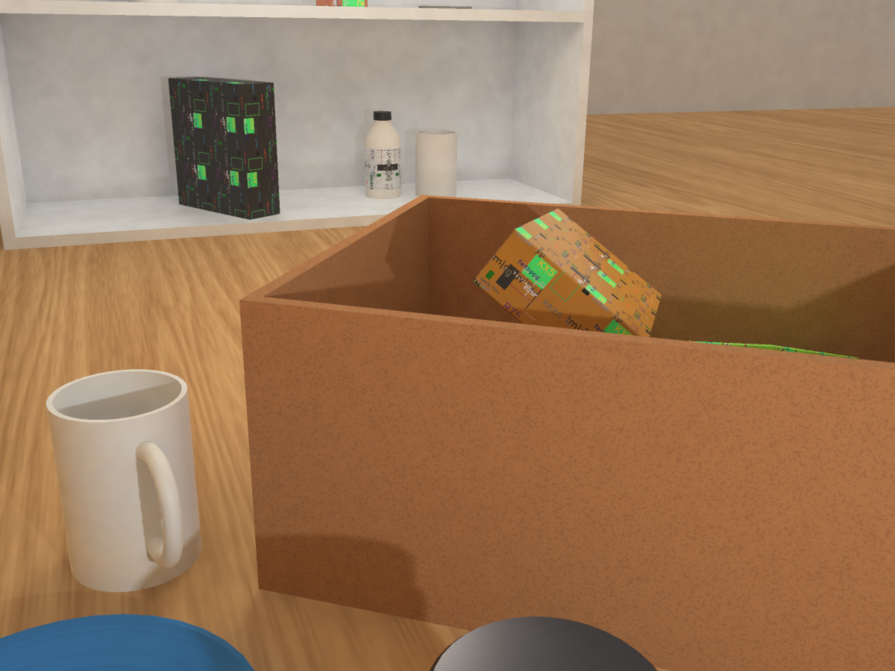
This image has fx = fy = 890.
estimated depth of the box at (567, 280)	47.7cm
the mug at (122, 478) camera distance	47.0cm
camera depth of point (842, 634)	40.8cm
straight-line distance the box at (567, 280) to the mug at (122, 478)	26.0cm
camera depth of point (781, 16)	323.3cm
